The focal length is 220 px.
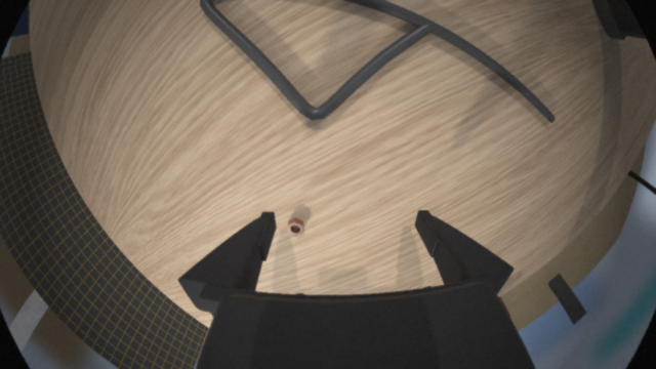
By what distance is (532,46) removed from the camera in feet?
0.249

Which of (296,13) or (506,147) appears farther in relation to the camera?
(506,147)

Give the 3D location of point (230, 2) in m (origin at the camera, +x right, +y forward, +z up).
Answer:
(-0.051, 0.077, 0.095)

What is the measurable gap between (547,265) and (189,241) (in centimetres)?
273.2

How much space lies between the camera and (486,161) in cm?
11.4

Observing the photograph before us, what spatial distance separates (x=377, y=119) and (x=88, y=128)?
0.237 meters

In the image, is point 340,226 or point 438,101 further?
point 340,226

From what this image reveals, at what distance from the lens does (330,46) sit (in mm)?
90

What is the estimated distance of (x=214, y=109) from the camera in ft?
0.341

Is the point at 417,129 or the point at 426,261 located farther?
the point at 426,261

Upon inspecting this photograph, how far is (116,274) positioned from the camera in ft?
0.964

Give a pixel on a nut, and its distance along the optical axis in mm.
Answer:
(295,230), 136 mm

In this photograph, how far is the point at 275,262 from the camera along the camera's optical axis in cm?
15.4

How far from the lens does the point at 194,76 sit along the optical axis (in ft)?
0.311

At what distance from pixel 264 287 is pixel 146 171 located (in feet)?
0.444

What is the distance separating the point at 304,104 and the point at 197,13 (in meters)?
0.085

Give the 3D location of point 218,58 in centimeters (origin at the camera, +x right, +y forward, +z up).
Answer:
(-5.7, 9.1, 6.6)

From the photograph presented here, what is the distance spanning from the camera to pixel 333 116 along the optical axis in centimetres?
10.6
